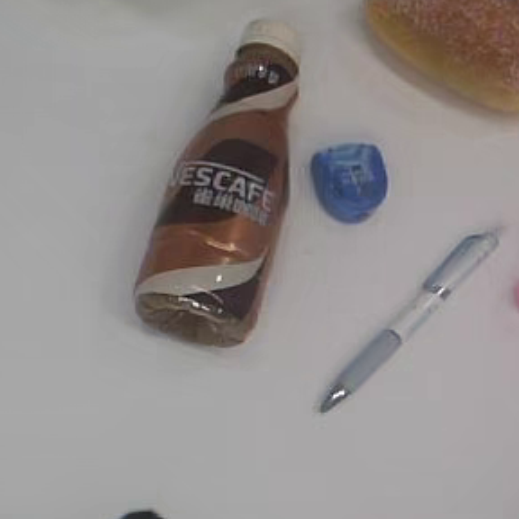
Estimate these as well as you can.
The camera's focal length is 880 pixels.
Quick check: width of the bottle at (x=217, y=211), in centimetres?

5.4 cm.

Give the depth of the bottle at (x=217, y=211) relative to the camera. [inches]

15.5 in.

